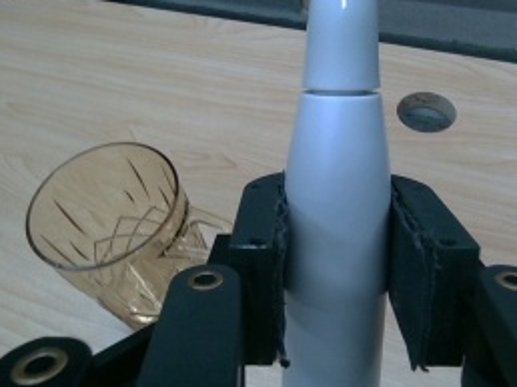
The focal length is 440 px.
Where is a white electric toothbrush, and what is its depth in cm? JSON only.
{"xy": [339, 173], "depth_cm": 8.5}
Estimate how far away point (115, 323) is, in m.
0.28
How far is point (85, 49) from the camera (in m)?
0.47
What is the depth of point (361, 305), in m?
0.09
